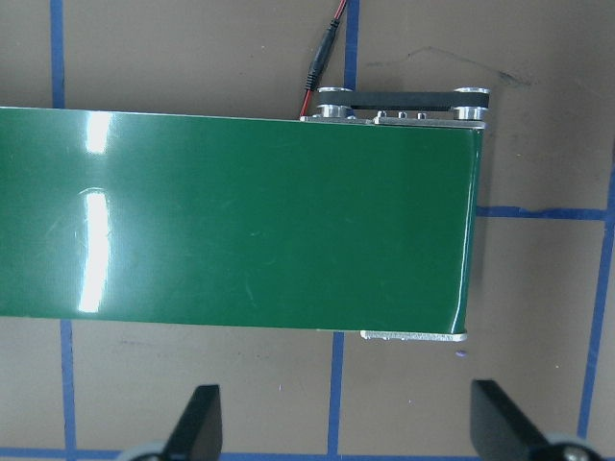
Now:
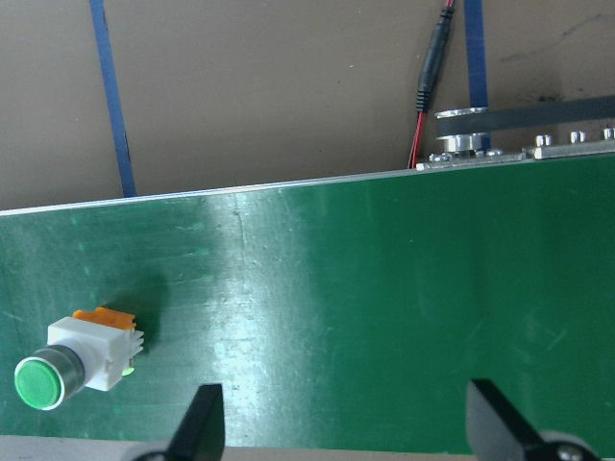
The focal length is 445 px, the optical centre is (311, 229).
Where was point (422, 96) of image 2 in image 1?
[311, 78]
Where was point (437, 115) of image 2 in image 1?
[319, 89]
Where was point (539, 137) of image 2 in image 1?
[380, 112]
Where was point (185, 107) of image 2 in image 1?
[123, 51]
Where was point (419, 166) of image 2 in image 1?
[302, 118]
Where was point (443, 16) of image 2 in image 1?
[332, 25]
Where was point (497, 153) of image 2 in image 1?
[353, 118]
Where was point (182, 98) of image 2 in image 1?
[120, 43]
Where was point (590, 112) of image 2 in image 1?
[411, 101]
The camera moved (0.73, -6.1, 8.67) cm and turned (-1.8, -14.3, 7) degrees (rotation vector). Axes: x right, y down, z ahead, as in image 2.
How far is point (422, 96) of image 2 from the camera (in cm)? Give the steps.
In image 1: (311, 78)
Lens distortion: small
With the camera's turn undone = (311, 78) rotated by (1.8, 14.3, -7) degrees = (404, 52)
Disparity in y = 52 - 96 = -44 px
Pixels from centre = 52 - 229 = -177 px
Depth = (focal length * move down - pixels from centre * move ahead) / disparity = (445 * (-6.1) - (-177) * 8.67) / (-44) = (-2714.5 - (-1534.59)) / (-44) = -1179.91 / (-44) = 26.8 cm
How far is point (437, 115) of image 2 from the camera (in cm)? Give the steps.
In image 1: (319, 89)
Lens distortion: small
With the camera's turn undone = (319, 89) rotated by (1.8, 14.3, -7) degrees = (414, 62)
Disparity in y = 62 - 115 = -53 px
Pixels from centre = 62 - 229 = -167 px
Depth = (focal length * move down - pixels from centre * move ahead) / disparity = (445 * (-6.1) - (-167) * 8.67) / (-53) = (-2714.5 - (-1447.89)) / (-53) = -1266.61 / (-53) = 23.9 cm
